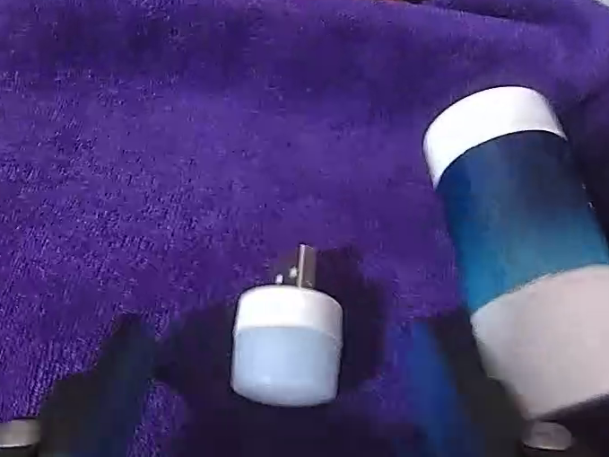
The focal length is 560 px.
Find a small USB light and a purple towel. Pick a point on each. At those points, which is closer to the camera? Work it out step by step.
Small USB light: at (284, 350), depth: about 11.1 cm
Purple towel: at (108, 112), depth: about 16.9 cm
Compare the depths: 11.1 < 16.9
Closer to the camera: small USB light
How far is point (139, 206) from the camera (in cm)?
15.3
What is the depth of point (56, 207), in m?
0.154
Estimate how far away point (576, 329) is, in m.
0.095
